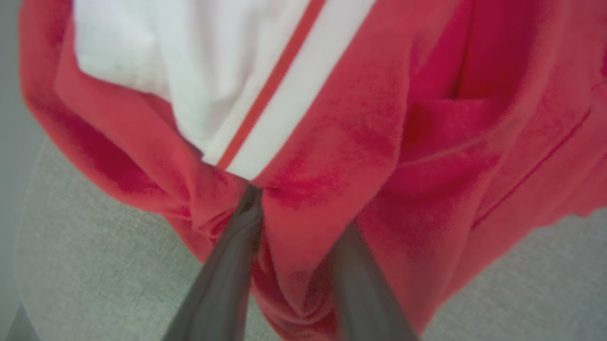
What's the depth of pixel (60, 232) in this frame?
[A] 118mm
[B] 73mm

A

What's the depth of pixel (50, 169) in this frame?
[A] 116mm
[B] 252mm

A

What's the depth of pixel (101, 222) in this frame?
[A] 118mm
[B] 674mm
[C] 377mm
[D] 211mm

A

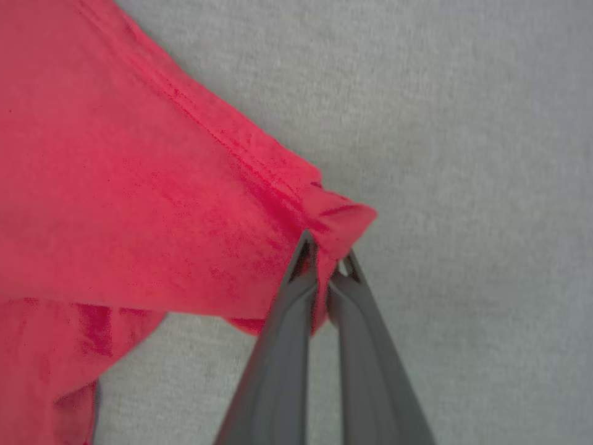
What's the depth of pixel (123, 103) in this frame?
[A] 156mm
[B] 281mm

A

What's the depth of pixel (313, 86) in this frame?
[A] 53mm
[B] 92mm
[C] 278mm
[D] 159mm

D

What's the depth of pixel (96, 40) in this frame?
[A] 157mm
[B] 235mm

A

